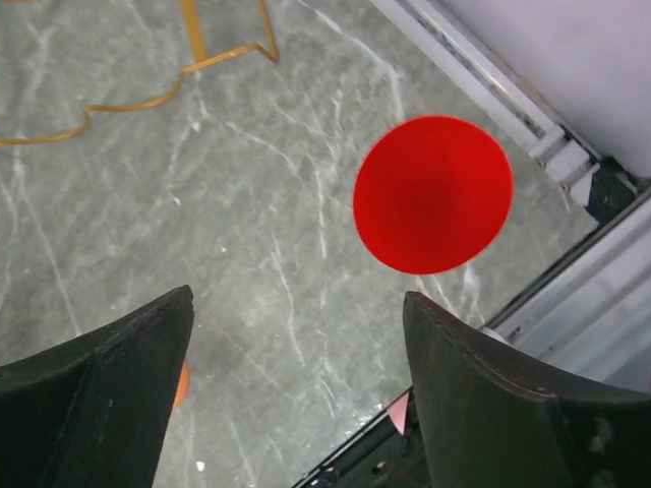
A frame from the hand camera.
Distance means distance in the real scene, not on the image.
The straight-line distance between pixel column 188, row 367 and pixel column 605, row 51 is 43.5 cm.
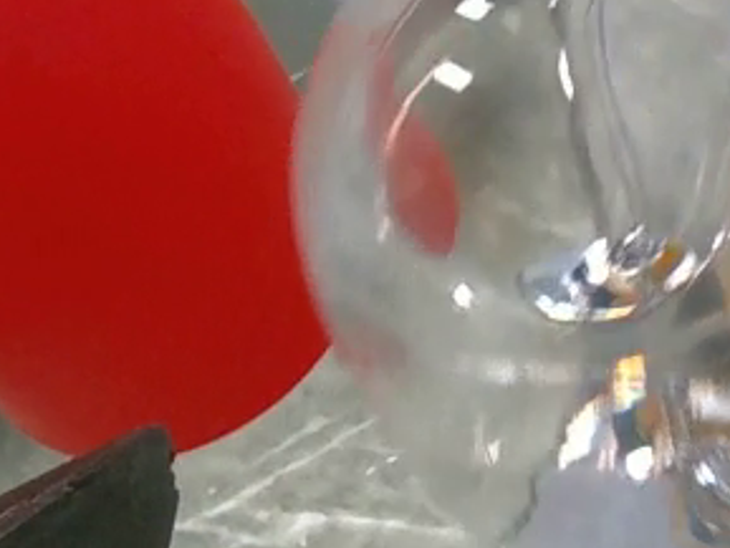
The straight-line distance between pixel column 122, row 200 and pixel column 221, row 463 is 28.2 cm.
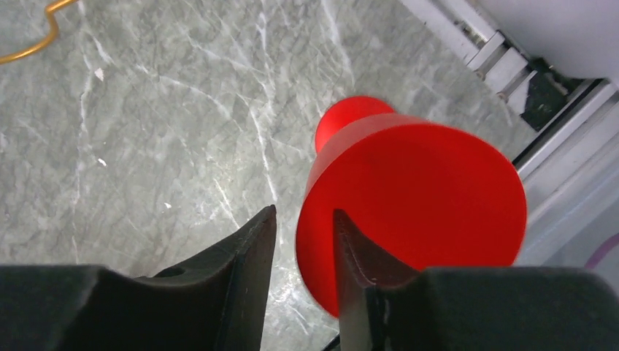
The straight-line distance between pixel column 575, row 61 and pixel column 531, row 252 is 17.3 cm.
